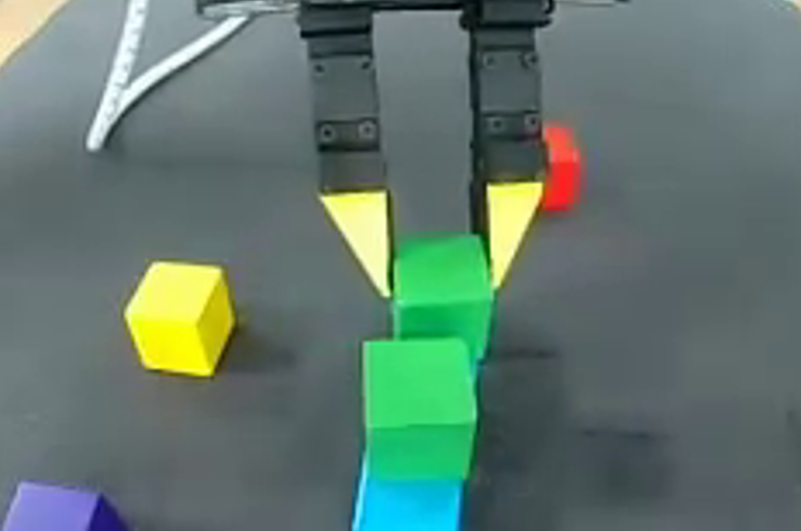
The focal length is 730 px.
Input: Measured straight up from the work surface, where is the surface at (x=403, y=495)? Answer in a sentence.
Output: It's 2.9 centimeters up.
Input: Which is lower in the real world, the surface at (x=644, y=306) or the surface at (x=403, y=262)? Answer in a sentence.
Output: The surface at (x=644, y=306) is lower.
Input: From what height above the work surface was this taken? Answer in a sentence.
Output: The camera is at 21.4 centimeters.
